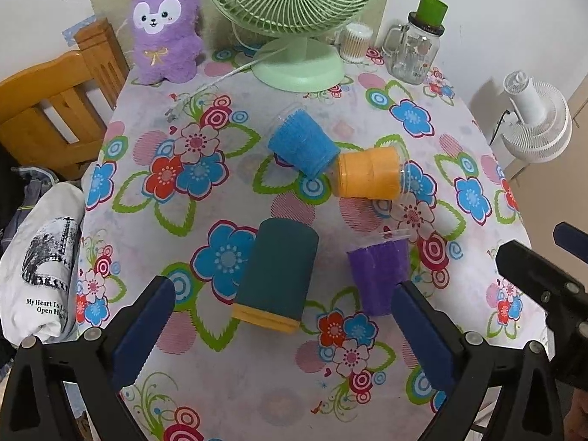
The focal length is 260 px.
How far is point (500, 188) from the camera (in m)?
0.35
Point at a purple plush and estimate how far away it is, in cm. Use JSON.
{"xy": [165, 27], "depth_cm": 33.4}
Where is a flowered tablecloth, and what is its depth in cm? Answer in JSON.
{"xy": [210, 397], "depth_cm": 22.3}
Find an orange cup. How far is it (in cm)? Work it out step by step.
Pixel: (369, 172)
Opposite edges: (367, 149), (367, 199)
Size in the image = 199 - 149 = 50 px
Real size ~ 5.9 cm
Distance = focal length * real size / size in the image = 260 * 5.9 / 50 = 30.7 cm
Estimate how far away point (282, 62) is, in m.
0.42
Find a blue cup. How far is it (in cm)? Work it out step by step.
Pixel: (304, 146)
Opposite edges: (280, 125), (328, 168)
Size in the image = sqrt((328 - 280)**2 + (168 - 125)**2) = 64 px
Real size ~ 7.6 cm
Distance = focal length * real size / size in the image = 260 * 7.6 / 64 = 30.9 cm
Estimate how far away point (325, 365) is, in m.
0.24
